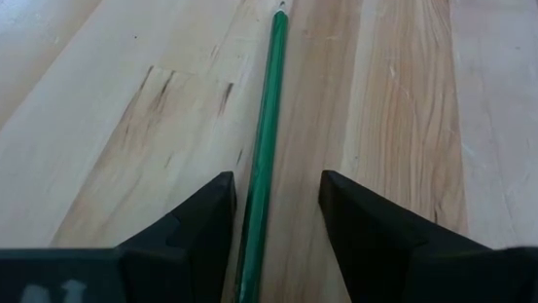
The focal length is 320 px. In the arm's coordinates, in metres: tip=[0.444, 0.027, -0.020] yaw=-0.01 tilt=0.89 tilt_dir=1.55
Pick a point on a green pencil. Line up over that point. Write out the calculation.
Green pencil: at (257, 208)
Where the gripper would land: (275, 185)
Gap right in the picture ≈ -0.007 m
Gap up in the picture ≈ -0.010 m
Picture right, in the arm's axes = (cos(yaw), sin(yaw)) = (cos(-0.01), sin(-0.01)) = (1.000, -0.010)
Picture up, in the arm's axes = (-sin(yaw), cos(yaw)) = (0.010, 1.000)
Move = gap right × picture right + gap up × picture up = -0.007 × (1.000, -0.010) + (-0.010) × (0.010, 1.000) = (-0.007, -0.010) m
Target = tip + move = (0.444, 0.027) + (-0.007, -0.010) = (0.437, 0.017) m
Distance to move = √((-0.007)² + (-0.010)²) = 0.012 m
Lined up already (within 0.02 m)? 0.012 < 0.02, so yes
